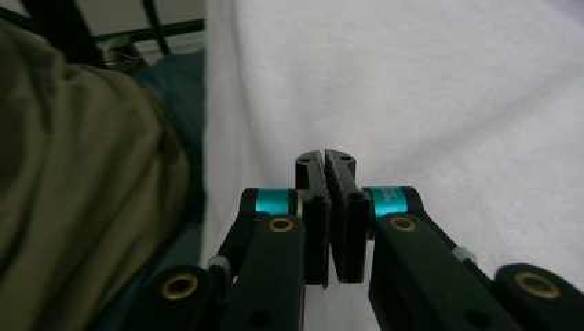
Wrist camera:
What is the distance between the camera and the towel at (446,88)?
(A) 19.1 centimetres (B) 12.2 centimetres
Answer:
A
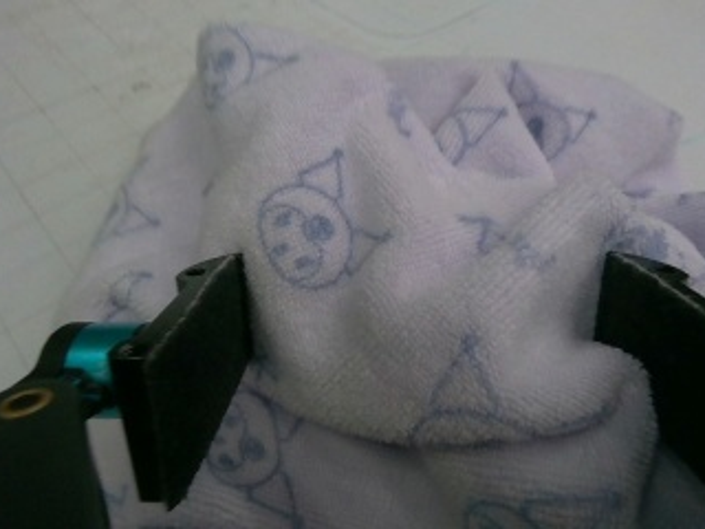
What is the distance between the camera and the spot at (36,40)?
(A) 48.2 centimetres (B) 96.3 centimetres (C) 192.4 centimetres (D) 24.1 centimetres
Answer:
D
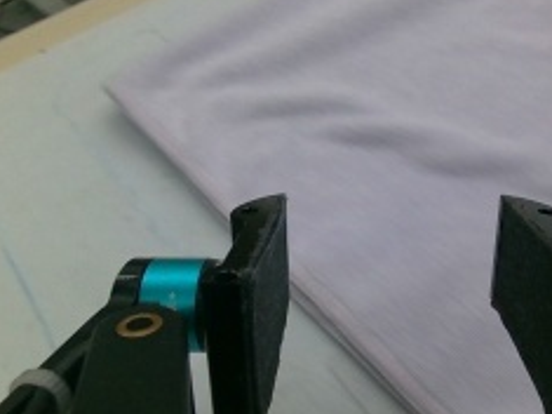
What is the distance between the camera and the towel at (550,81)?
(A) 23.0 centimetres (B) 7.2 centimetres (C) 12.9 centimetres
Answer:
A
